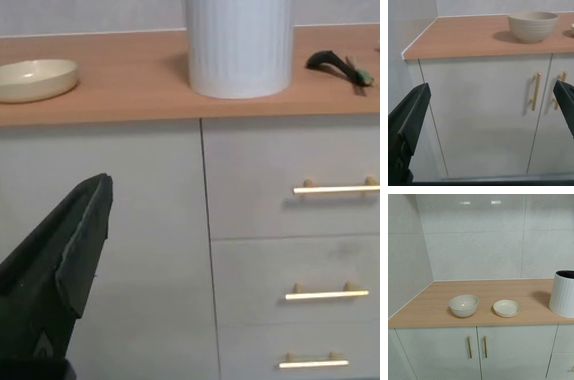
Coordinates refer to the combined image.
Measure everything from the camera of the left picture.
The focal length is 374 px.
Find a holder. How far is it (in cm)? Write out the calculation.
Pixel: (239, 42)
Edge pixels: (189, 45), (293, 45)
Apparent size = 293 − 189 = 104 px
Real size ≈ 13.1 cm
Distance from the camera = focal length × real size / apparent size = 374 × 13.1 / 104 = 47.1 cm
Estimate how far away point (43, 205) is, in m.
0.56
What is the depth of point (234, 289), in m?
0.67
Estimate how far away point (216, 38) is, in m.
0.44
